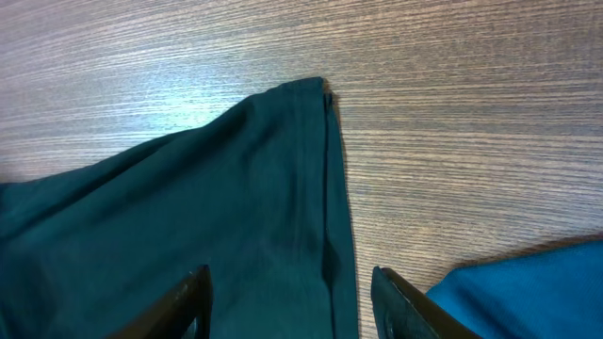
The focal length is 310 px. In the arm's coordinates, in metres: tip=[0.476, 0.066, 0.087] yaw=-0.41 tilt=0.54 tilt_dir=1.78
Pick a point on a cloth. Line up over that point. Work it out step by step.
Cloth: pixel (220, 197)
Where the gripper would land: (350, 226)
Gap right in the image ~ -0.093 m
Gap up in the image ~ 0.014 m
Image right, in the arm's axes = (cos(yaw), sin(yaw)) = (cos(-0.41), sin(-0.41)) = (0.917, -0.399)
Image up, in the arm's axes = (-sin(yaw), cos(yaw)) = (0.399, 0.917)
Move = gap right * image right + gap up * image up = -0.093 * (0.917, -0.399) + 0.014 * (0.399, 0.917) = (-0.080, 0.050) m
Goal = tip + move = (0.476, 0.066) + (-0.080, 0.050) = (0.396, 0.116) m
Distance to move = sqrt((-0.080)**2 + 0.050**2) = 0.094 m
Already lined up (within 0.02 m)? 0.094 >= 0.02, so no
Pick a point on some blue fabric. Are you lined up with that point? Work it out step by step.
Blue fabric: pixel (529, 297)
Where the gripper would land: (350, 226)
Gap right in the image ~ 0.089 m
Gap up in the image ~ -0.028 m
Image right, in the arm's axes = (cos(yaw), sin(yaw)) = (cos(-0.41), sin(-0.41)) = (0.917, -0.399)
Image up, in the arm's axes = (-sin(yaw), cos(yaw)) = (0.399, 0.917)
Move = gap right * image right + gap up * image up = 0.089 * (0.917, -0.399) + (-0.028) * (0.399, 0.917) = (0.070, -0.061) m
Goal = tip + move = (0.476, 0.066) + (0.070, -0.061) = (0.546, 0.005) m
Distance to move = sqrt(0.070**2 + (-0.061)**2) = 0.093 m
Lined up (within 0.02 m)? 0.093 >= 0.02, so no
